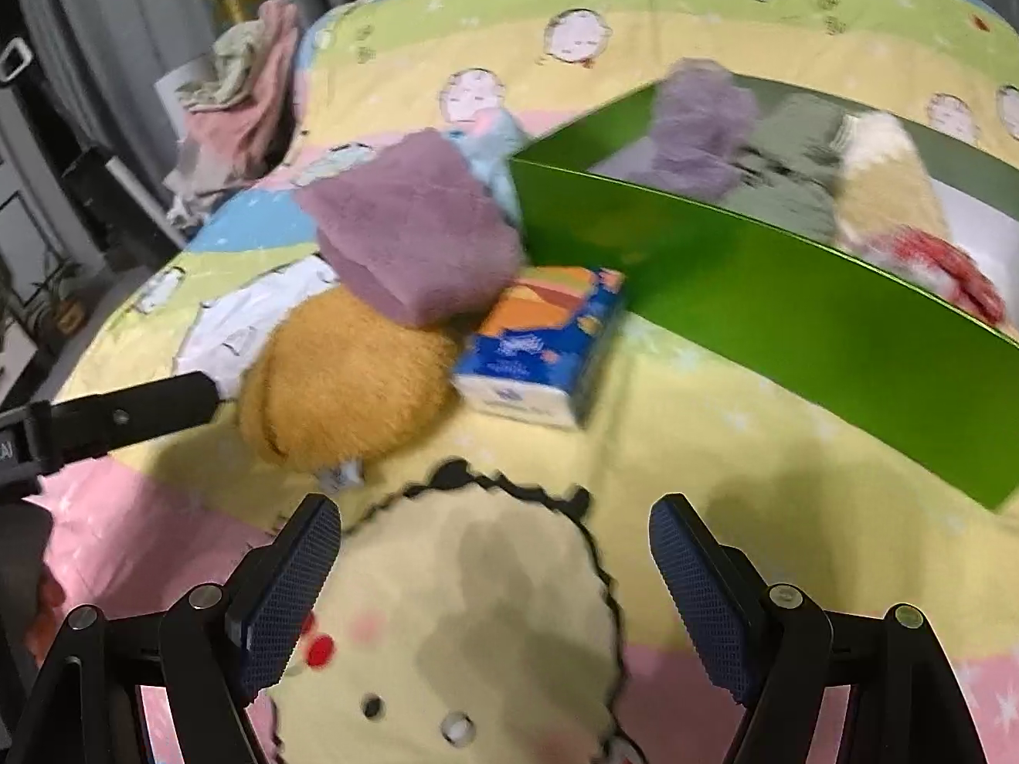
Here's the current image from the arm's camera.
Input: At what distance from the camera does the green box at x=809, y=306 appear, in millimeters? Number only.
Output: 134
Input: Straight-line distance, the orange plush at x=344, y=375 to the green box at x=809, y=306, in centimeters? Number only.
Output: 18.2
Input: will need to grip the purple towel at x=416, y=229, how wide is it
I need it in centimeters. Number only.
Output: 8.8
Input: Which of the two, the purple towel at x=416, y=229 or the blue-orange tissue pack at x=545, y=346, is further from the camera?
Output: purple towel
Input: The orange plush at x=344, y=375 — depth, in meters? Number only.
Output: 0.197
